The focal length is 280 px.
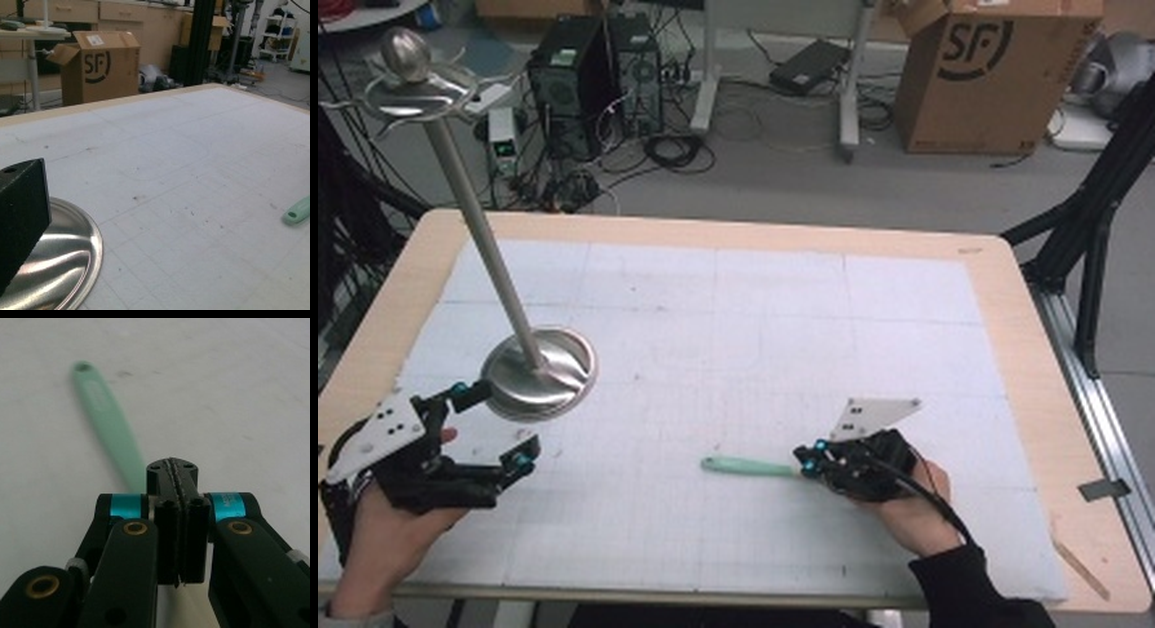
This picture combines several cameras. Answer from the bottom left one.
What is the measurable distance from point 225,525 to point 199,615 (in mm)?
54

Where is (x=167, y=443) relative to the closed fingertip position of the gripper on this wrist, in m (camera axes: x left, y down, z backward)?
(-0.003, -0.021, -0.034)

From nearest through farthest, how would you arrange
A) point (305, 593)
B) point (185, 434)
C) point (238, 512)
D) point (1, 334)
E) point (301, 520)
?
point (305, 593)
point (238, 512)
point (301, 520)
point (185, 434)
point (1, 334)

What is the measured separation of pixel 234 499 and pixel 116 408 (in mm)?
98

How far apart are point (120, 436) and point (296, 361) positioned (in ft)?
0.41

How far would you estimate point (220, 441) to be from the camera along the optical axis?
14.8cm

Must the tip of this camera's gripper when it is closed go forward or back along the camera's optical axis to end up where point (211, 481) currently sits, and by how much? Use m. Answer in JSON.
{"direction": "forward", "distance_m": 0.023}

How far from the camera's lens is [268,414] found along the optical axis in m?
0.16

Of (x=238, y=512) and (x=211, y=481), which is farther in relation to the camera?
(x=211, y=481)

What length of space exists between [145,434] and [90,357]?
0.07m

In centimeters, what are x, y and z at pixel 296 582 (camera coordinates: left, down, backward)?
(-2.6, 2.0, -5.3)

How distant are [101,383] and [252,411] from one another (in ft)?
0.29

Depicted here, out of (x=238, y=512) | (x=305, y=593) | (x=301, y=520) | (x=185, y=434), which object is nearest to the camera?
(x=305, y=593)

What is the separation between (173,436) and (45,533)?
79mm

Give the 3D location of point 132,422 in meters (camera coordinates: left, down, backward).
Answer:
(0.012, -0.028, -0.153)

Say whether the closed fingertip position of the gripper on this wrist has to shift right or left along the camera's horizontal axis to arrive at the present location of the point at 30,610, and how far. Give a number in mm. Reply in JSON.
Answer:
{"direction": "left", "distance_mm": 25}

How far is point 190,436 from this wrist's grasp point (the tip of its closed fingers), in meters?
0.05

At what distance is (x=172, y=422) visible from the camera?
15.4 cm

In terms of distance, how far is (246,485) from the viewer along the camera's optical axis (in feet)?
0.44

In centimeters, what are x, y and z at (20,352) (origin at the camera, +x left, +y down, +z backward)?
(8.9, -8.0, -18.0)

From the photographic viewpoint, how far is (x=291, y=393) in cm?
16.7

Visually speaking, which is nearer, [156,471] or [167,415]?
[156,471]

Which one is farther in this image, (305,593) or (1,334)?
(1,334)

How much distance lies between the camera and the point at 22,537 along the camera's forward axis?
0.12 meters

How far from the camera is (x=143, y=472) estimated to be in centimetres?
13.7

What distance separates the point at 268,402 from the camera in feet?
0.53

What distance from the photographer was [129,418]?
0.15 meters
